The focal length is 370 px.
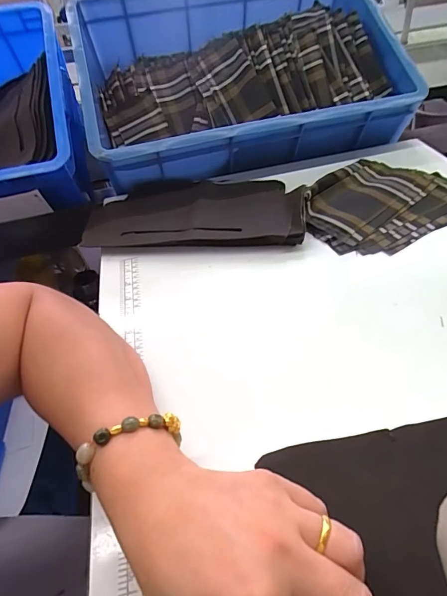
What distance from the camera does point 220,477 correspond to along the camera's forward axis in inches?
8.74

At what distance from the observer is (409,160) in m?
0.60

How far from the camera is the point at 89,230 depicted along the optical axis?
0.52m

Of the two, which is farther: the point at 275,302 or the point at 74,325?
the point at 275,302

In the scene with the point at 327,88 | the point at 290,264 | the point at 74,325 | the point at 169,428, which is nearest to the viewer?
the point at 169,428

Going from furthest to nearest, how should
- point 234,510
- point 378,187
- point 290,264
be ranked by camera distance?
point 378,187
point 290,264
point 234,510

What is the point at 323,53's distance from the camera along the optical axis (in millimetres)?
608

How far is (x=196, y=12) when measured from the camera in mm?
711

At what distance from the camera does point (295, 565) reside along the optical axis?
17.4 cm

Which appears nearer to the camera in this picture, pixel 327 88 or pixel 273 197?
pixel 273 197

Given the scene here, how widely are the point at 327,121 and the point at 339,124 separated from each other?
25 millimetres

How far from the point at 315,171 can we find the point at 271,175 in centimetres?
7.2

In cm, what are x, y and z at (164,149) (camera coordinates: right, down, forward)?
(-8.5, -21.5, 54.4)

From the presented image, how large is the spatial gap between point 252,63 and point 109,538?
671 mm

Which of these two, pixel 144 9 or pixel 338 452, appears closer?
pixel 338 452

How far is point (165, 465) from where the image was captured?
0.22 meters

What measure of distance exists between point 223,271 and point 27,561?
34.8cm

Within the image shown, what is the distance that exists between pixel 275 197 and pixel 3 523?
0.53 metres

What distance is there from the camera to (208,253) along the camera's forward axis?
46.8cm

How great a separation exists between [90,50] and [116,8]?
108mm

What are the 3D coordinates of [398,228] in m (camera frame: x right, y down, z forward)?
(0.217, -0.087, 0.459)

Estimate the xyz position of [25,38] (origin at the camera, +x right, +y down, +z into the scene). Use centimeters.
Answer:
(-33.1, -43.4, 63.2)

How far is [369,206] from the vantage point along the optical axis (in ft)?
1.61
